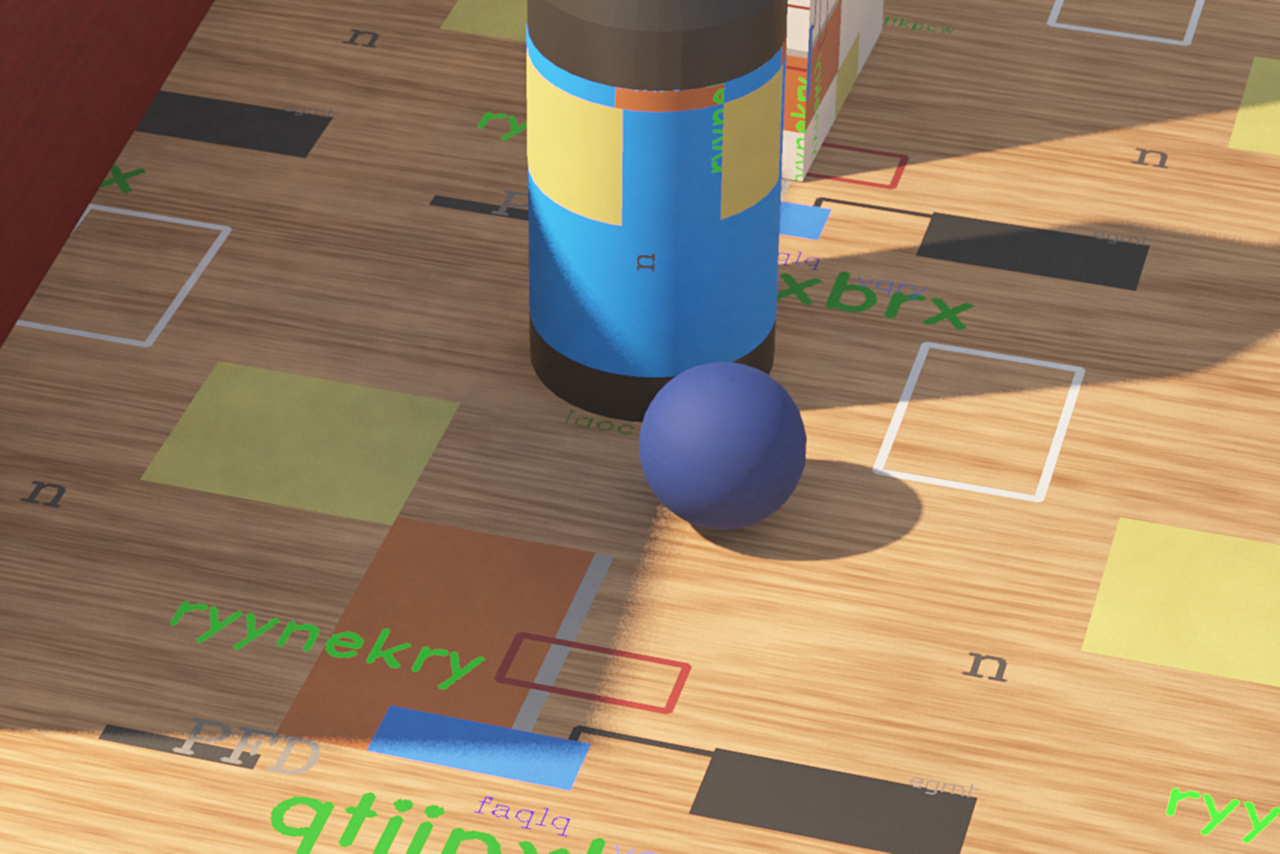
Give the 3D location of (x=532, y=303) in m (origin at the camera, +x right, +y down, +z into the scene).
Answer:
(-0.029, -0.033, 0.985)

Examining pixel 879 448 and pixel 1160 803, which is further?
pixel 879 448

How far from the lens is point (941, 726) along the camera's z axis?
877mm

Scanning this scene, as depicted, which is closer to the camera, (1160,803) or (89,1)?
(1160,803)

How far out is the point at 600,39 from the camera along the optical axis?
0.912 m

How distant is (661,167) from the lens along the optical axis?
0.930m

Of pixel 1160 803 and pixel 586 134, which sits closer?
pixel 1160 803

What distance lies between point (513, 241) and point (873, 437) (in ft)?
0.448

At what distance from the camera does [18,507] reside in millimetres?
944

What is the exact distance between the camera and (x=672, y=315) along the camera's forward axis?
0.957m

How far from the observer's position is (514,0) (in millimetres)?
1164

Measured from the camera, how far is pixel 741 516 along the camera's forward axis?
921 mm

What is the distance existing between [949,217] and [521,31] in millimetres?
166

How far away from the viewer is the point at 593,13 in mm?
910

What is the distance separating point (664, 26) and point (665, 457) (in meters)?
0.108

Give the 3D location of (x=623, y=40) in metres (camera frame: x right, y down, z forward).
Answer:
(-0.004, -0.096, 0.910)

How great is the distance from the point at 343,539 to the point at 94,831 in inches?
4.81
